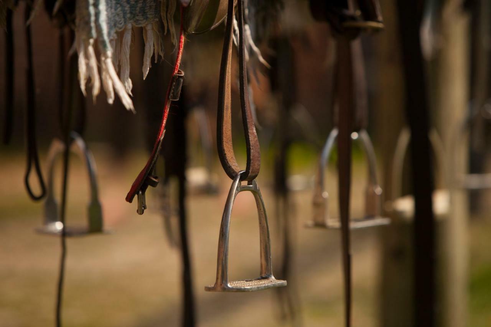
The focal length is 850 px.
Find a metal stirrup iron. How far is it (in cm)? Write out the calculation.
Location: (52, 202)
Edge pixels: (71, 132), (73, 235)
Apparent size = √((73 - 71)² + (235 - 132)²) = 103 px
Physical size ≈ 15.7 cm
Depth = focal length × physical size / apparent size = 850 × 15.7 / 103 = 129.6 cm
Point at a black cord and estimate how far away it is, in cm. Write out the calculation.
Location: (31, 118)
Edge pixels: (27, 5), (34, 199)
Apparent size = √((34 - 27)² + (199 - 5)²) = 194 px
Physical size ≈ 27.7 cm
Depth = focal length × physical size / apparent size = 850 × 27.7 / 194 = 121.4 cm
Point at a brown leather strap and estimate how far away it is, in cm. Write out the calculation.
Location: (356, 89)
Edge pixels: (355, 130), (358, 38)
Apparent size = √((358 - 355)² + (130 - 38)²) = 92 px
Physical size ≈ 14.3 cm
Depth = focal length × physical size / apparent size = 850 × 14.3 / 92 = 132.1 cm
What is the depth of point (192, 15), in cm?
96.6
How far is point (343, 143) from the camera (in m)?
1.208
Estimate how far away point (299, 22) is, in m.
1.632
